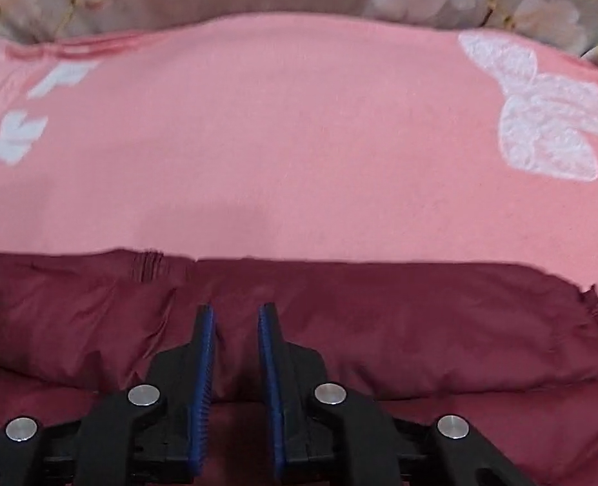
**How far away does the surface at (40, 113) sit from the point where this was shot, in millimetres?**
397 millimetres

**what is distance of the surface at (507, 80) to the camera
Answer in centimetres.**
38.9 centimetres

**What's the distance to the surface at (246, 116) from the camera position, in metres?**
0.349 metres

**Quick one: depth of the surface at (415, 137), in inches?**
12.5 inches

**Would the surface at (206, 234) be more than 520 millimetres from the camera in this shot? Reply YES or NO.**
NO

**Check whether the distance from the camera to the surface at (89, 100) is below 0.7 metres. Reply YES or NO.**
YES

